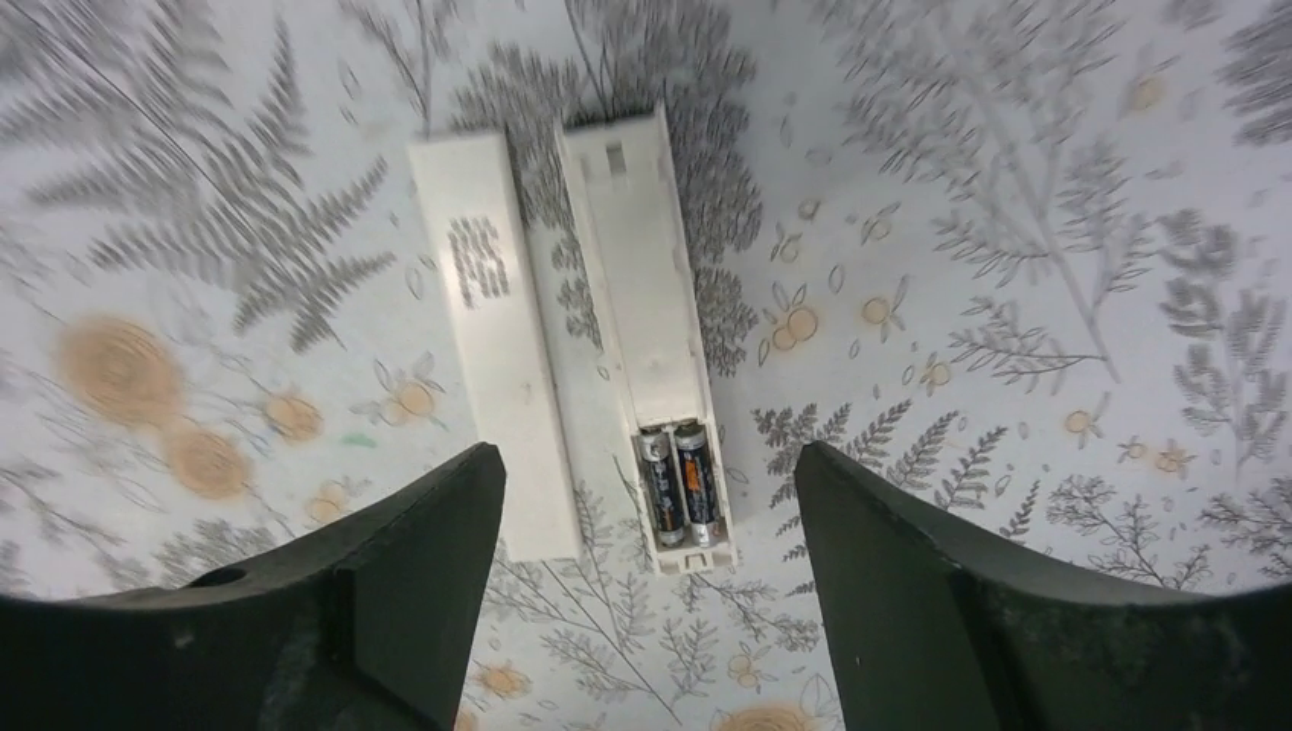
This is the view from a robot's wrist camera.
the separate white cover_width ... 2.8 cm
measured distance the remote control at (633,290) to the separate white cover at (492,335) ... 5.4 cm
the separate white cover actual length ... 15.0 cm
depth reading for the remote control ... 18.7 cm
